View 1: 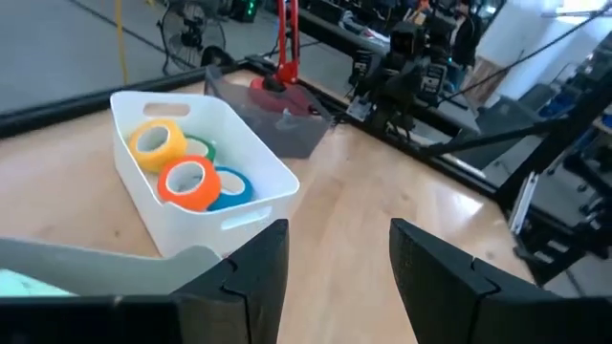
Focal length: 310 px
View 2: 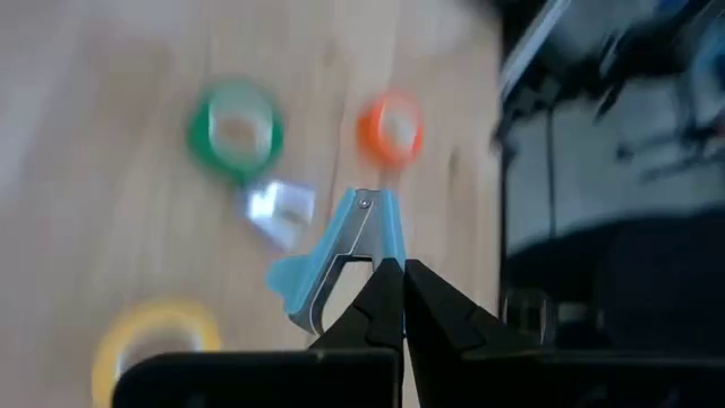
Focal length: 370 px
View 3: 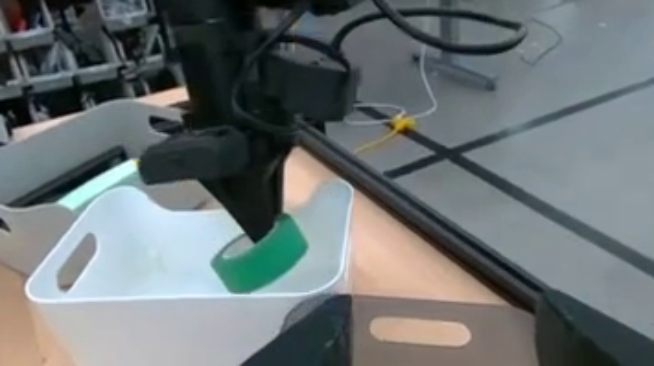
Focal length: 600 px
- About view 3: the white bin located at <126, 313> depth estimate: 35.9 cm.
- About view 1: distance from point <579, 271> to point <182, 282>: 348.8 cm.
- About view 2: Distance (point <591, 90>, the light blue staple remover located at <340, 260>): 70.5 cm.
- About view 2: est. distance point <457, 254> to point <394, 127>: 14.8 cm.
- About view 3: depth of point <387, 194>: 55.4 cm.
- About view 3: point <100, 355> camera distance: 38.4 cm.
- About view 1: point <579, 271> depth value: 263.2 cm.
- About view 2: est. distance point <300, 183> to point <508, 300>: 26.4 cm.
